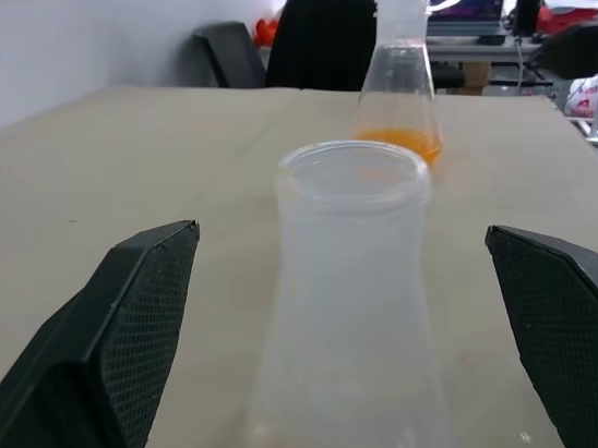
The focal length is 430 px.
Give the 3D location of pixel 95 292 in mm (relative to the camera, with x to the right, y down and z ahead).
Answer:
(-31, 10, 66)

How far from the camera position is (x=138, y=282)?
0.227ft

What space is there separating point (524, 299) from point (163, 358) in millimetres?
71

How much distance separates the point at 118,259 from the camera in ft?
0.238

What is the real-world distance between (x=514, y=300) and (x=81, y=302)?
0.082m

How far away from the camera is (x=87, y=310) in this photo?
6.3 cm

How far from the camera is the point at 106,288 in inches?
2.63

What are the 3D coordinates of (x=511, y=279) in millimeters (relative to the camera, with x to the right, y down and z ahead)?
(46, 12, 92)

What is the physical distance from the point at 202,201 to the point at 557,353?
1.180 ft

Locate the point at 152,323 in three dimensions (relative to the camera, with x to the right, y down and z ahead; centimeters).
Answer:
(-2.5, 1.7, 7.4)

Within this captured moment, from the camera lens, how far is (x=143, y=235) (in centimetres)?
8.3

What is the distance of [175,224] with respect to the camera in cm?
9.5

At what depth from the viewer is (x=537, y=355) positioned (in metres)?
0.079

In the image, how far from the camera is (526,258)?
0.084 m

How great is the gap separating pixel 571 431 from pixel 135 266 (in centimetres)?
7.7

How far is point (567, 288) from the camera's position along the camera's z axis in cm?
7.0

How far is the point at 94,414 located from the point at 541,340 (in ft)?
0.247
